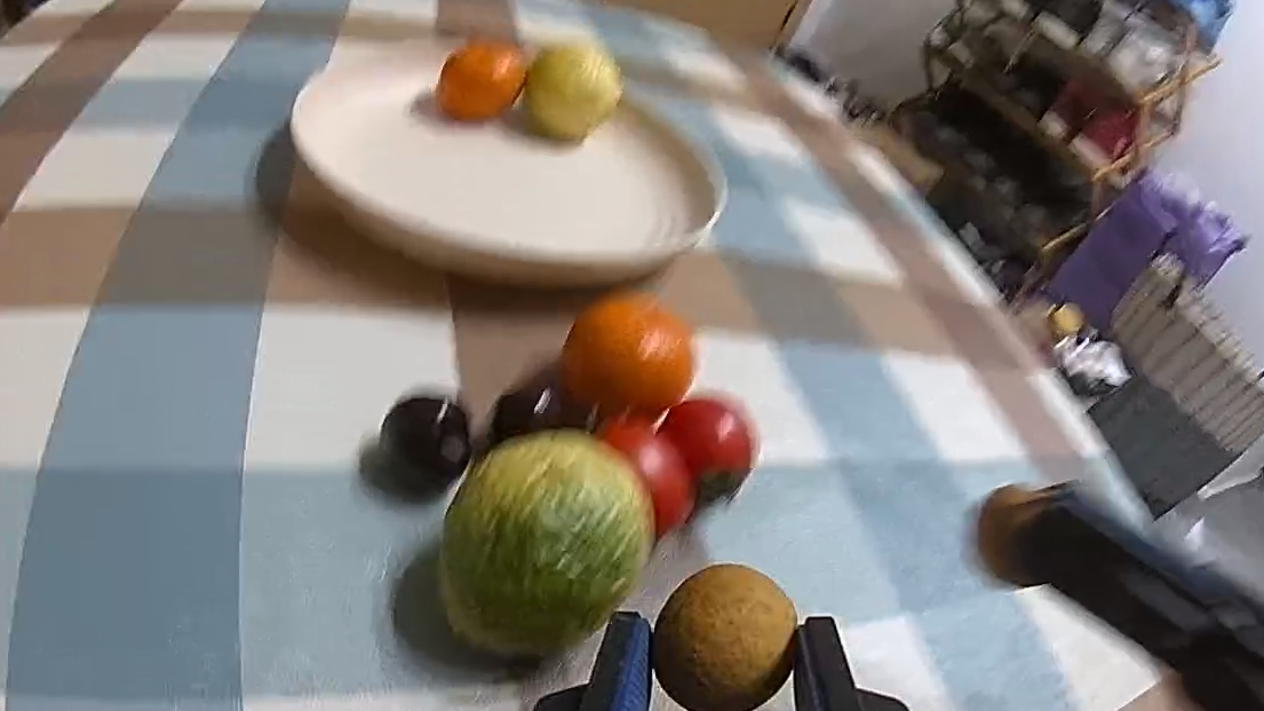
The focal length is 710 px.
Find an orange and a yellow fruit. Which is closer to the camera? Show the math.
Orange: at (625, 355), depth ≈ 20.5 cm
Yellow fruit: at (571, 92), depth ≈ 30.5 cm
Comparison: 20.5 < 30.5
Answer: orange
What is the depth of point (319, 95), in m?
0.244
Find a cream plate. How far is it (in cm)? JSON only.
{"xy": [510, 218], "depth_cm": 27.2}
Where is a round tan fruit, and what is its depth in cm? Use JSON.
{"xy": [725, 641], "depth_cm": 11.9}
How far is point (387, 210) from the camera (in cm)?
20.4
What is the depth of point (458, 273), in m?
0.243
